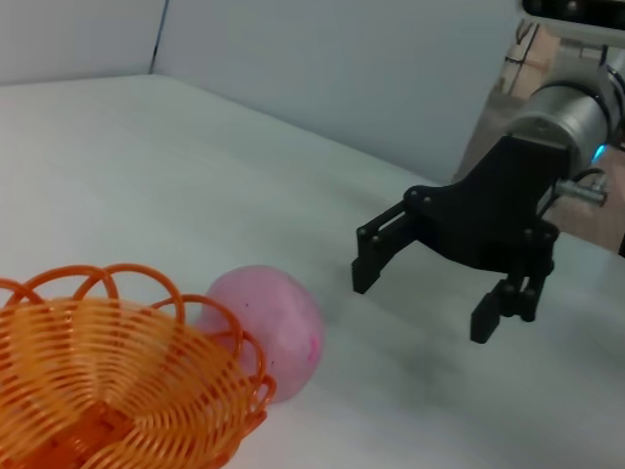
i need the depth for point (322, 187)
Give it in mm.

The camera is 642 mm from point (322, 187).

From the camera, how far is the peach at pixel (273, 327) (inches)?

Roughly 12.2 in.

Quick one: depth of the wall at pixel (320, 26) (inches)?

That's 30.6 in.

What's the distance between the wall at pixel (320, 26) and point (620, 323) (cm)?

Estimated: 42.2 cm.

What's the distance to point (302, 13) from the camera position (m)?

0.779 m.

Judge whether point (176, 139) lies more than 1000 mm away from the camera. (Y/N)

N.

